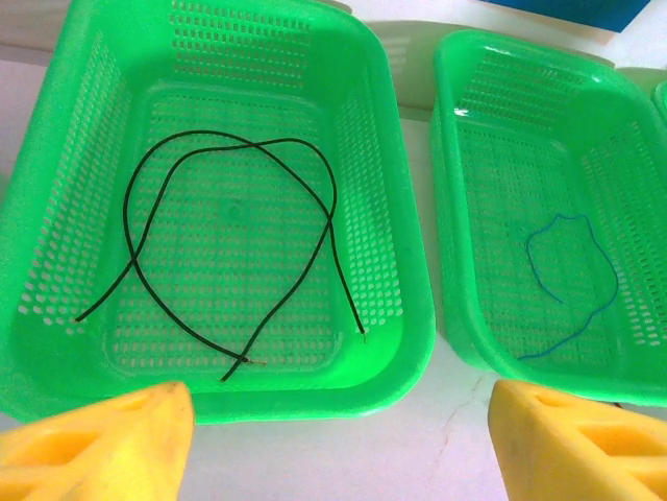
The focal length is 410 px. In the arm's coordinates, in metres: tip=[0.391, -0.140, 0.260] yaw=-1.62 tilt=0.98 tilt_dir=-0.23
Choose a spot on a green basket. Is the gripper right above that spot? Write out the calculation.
Green basket: pixel (144, 70)
Where the gripper would land: (256, 454)
Offset right in the image ≈ -0.141 m
Offset up in the image ≈ 0.331 m
Image right, in the arm's axes = (cos(yaw), sin(yaw)) = (cos(-1.62), sin(-1.62)) = (-0.049, -0.999)
Image up, in the arm's axes = (-sin(yaw), cos(yaw)) = (0.999, -0.049)
Move = offset right * image right + offset up * image up = -0.141 * (-0.049, -0.999) + 0.331 * (0.999, -0.049) = (0.338, 0.125) m
Target = tip + move = (0.391, -0.140) + (0.338, 0.125) = (0.729, -0.015) m
Length of the move = sqrt(0.338^2 + 0.125^2) = 0.360 m
Lined up (within 0.02 m)? 0.360 >= 0.02, so no
